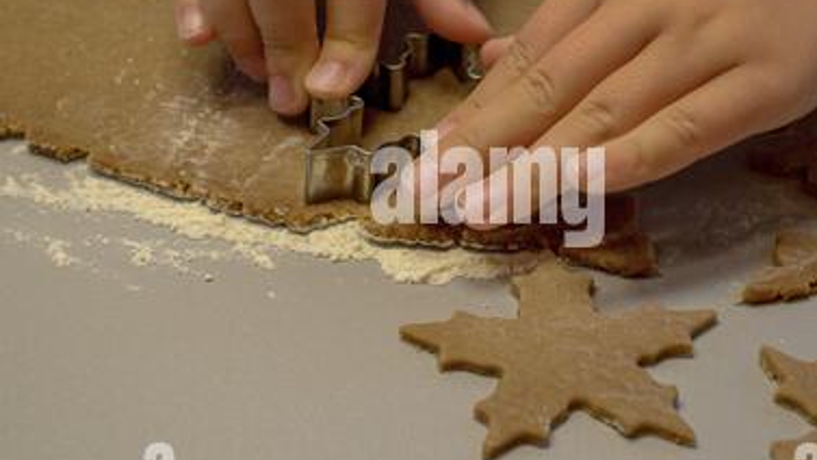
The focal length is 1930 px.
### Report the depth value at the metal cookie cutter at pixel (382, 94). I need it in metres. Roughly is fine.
0.57

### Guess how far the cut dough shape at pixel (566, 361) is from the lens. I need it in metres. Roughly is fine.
0.50

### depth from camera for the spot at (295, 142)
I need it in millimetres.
562

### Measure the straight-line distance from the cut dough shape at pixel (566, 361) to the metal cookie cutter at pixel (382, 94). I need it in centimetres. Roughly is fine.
12

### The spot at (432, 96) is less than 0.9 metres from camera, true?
yes

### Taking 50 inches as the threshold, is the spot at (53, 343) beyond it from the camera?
no

